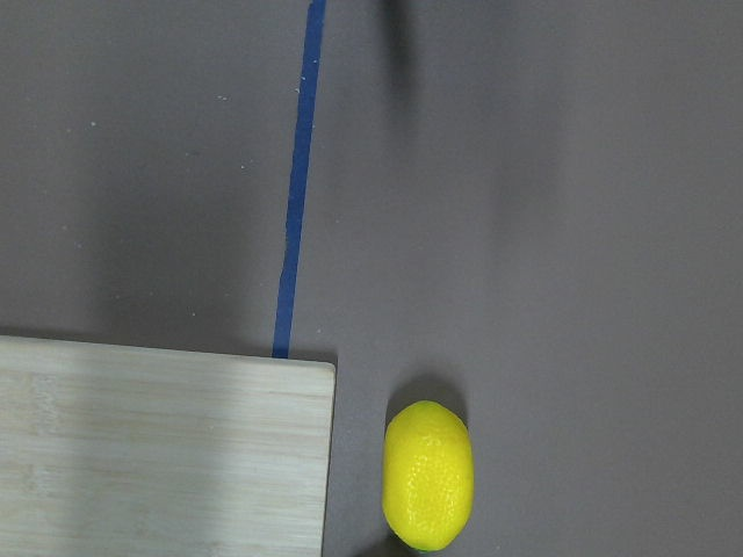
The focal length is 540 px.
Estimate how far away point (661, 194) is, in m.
0.33
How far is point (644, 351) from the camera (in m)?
0.34
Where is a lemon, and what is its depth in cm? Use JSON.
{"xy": [430, 475], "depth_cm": 29.5}
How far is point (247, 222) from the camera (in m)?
0.33
